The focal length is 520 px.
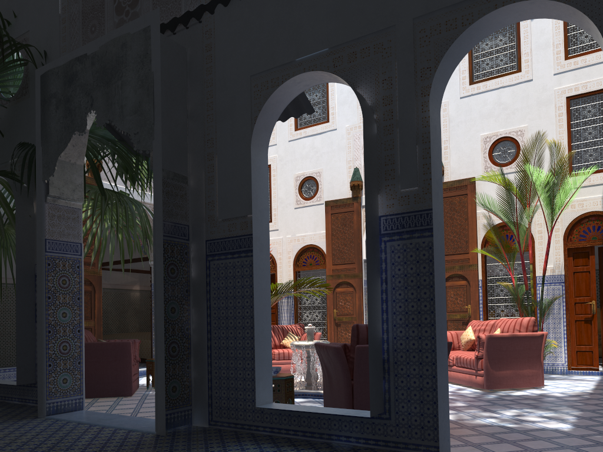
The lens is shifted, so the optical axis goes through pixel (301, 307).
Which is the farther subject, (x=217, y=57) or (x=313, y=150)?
(x=313, y=150)

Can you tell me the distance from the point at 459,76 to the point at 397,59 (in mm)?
5134

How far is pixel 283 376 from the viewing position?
11.7 feet

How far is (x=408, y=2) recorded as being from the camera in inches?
93.8

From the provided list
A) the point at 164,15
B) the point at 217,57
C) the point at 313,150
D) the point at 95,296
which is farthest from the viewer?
the point at 313,150

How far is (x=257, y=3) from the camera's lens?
2867mm

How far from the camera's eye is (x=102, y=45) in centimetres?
317

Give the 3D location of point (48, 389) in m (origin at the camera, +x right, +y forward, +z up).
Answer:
(-1.71, 3.49, -0.56)

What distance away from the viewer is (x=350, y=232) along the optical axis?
766cm

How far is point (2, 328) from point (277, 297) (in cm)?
451

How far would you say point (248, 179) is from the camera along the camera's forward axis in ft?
9.48

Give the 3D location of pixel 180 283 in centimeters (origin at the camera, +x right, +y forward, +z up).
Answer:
(-72, 307, 14)

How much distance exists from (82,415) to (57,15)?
9.85 ft

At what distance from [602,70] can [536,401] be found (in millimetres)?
4217

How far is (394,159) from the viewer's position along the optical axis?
2421 millimetres

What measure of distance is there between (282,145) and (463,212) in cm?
326

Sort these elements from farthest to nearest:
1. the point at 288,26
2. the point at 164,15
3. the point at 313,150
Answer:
the point at 313,150 → the point at 164,15 → the point at 288,26

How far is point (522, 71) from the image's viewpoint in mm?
6452

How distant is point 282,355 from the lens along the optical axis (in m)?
6.82

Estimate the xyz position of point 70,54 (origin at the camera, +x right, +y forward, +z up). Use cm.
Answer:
(-150, 335, 164)

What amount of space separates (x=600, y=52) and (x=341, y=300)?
4404 millimetres
